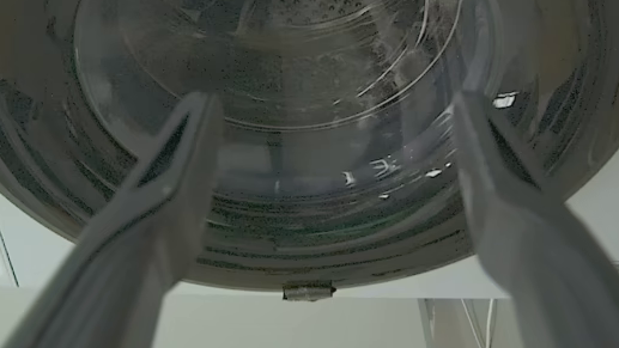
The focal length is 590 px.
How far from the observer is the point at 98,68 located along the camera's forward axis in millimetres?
427

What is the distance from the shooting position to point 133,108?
18.36 inches

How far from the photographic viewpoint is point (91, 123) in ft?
1.486

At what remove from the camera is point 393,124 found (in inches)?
20.24

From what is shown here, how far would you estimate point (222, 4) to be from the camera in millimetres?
425

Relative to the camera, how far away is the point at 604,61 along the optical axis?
39.4cm

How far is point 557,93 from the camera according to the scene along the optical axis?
417 millimetres

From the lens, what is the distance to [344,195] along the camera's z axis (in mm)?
544

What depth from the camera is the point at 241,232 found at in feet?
1.800
